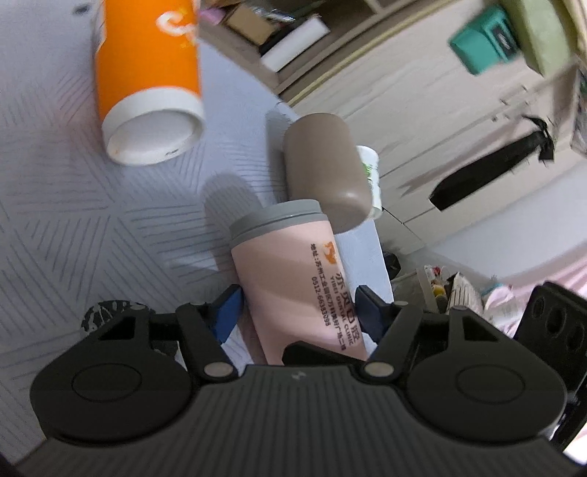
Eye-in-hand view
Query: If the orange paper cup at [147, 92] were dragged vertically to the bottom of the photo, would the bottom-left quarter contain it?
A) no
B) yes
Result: B
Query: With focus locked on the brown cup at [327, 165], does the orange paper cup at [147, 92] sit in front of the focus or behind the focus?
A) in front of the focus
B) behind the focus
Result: A
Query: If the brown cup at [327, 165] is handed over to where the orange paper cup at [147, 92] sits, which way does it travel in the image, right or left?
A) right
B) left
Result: B
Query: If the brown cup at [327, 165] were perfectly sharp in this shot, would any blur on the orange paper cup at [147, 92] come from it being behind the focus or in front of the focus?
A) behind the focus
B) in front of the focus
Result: B
